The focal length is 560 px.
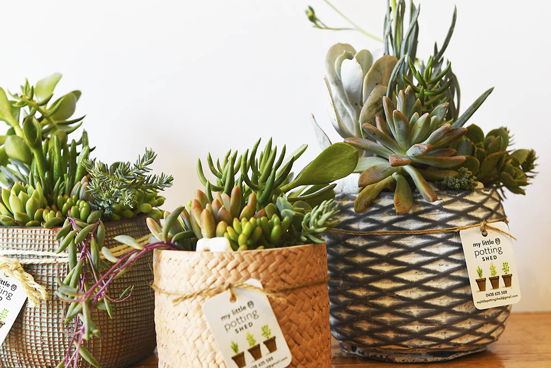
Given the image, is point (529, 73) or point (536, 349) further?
point (529, 73)

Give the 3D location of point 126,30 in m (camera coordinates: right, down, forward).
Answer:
(-0.28, -0.28, 1.04)

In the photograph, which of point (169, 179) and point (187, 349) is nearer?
point (187, 349)

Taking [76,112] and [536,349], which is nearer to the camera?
[536,349]

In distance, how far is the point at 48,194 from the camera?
794mm

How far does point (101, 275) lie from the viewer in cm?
75

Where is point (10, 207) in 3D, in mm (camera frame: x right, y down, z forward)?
(-360, 33, 760)

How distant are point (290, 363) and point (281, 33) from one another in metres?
0.65

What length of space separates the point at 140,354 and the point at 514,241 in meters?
0.71

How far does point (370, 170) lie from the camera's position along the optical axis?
0.76 metres

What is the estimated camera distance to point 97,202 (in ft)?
2.52

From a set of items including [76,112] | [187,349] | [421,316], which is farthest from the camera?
[76,112]

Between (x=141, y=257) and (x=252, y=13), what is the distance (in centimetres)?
51

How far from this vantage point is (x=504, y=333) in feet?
3.14

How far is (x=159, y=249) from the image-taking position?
2.26 ft

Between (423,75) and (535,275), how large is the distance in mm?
495

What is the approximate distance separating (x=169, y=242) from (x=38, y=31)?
1.95 ft

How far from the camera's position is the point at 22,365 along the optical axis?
2.46ft

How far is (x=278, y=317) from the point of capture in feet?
2.07

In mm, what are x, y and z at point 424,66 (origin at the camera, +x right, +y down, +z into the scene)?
(234, -185, 891)

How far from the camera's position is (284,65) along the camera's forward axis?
106cm

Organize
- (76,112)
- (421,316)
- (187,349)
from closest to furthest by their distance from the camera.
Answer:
1. (187,349)
2. (421,316)
3. (76,112)

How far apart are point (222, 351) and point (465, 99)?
709 millimetres
